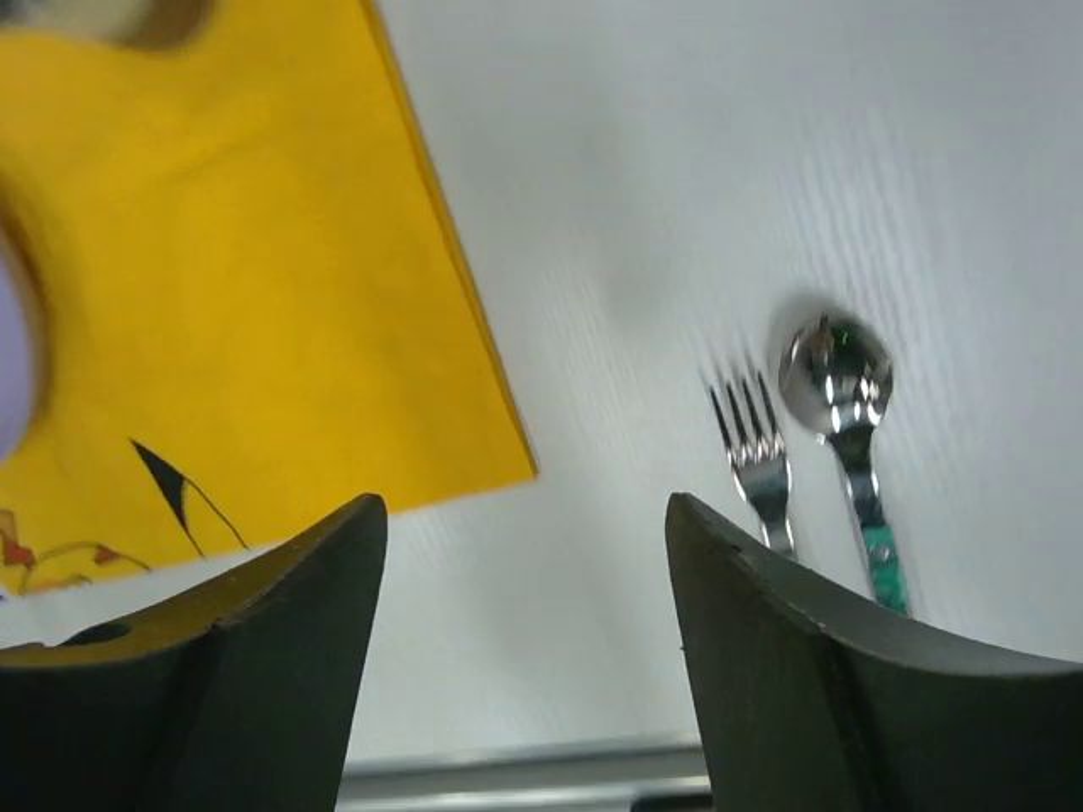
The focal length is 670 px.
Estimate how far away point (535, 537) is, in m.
0.325
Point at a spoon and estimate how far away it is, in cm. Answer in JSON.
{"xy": [836, 379], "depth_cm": 26.6}
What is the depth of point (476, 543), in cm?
33.5
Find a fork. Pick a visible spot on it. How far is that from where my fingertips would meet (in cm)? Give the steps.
Where the fingertips would meet: pixel (524, 501), depth ≈ 14.9 cm
Fork: pixel (757, 457), depth ≈ 28.6 cm
Forward = object depth - fingertip depth = 28.6 - 14.9 = 13.7 cm
Right of the fingertips ≈ 9.7 cm
Down from the fingertips ≈ 0.0 cm
Distance = √(forward² + right² + down²) = √(13.7² + 9.7² + 0.0²) = 16.8 cm
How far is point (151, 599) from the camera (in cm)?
40.6
